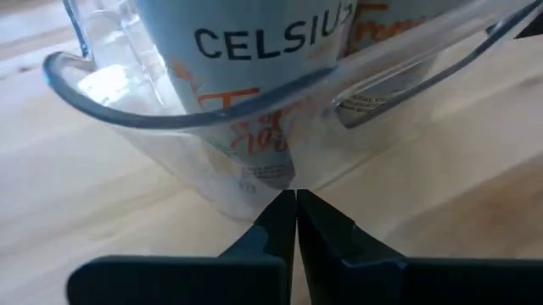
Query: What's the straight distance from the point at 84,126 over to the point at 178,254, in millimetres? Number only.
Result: 109
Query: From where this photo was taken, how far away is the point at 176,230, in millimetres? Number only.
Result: 145
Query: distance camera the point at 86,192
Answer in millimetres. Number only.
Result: 156
